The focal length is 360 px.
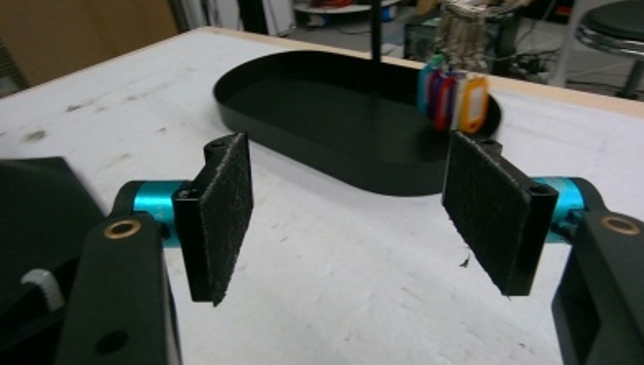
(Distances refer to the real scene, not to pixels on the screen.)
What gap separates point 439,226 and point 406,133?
0.369ft

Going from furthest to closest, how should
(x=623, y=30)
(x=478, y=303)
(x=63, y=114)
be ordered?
1. (x=623, y=30)
2. (x=63, y=114)
3. (x=478, y=303)

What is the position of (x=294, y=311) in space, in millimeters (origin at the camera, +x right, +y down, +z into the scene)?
(-15, 71, 198)

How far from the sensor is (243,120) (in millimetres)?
330

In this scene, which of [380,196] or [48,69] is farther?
[48,69]

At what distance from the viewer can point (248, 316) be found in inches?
7.81

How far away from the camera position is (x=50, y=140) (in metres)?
0.39

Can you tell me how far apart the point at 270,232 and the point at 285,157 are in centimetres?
8.9

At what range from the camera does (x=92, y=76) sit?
0.54m

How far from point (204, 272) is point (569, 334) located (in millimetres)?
75

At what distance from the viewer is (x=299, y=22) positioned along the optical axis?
279.5 cm

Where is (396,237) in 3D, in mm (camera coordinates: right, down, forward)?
(48, 35, 231)

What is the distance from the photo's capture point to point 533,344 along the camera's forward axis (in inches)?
6.70

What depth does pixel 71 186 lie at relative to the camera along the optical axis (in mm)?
298

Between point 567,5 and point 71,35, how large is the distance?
274.8 centimetres

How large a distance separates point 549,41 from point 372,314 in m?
2.39

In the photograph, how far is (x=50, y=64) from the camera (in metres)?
1.57

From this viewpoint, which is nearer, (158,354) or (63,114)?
(158,354)

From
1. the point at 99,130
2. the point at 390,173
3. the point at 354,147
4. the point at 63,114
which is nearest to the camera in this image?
the point at 390,173

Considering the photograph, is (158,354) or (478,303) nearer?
(158,354)

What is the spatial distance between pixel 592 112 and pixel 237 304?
0.34 m

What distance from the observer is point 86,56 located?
5.396 feet

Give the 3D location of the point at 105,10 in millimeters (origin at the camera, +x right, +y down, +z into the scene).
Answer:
(-998, -794, 1621)
